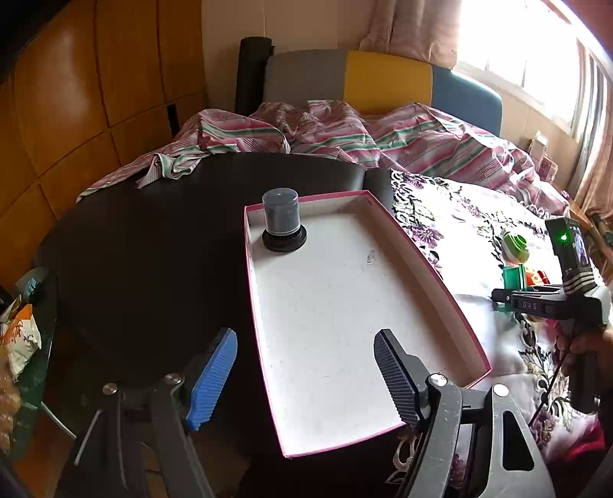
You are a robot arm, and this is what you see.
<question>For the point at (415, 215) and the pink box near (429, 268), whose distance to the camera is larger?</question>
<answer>The point at (415, 215) is deeper.</answer>
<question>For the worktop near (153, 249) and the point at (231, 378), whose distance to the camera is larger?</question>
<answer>The worktop near (153, 249) is deeper.</answer>
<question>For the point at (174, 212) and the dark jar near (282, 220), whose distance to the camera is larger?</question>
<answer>The point at (174, 212) is deeper.</answer>
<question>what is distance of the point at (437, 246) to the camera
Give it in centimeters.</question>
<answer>30.0 centimeters.</answer>
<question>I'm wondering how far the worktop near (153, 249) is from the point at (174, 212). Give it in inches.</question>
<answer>Approximately 3.8 inches.</answer>
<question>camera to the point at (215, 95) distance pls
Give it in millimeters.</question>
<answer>Approximately 1073 millimeters.</answer>
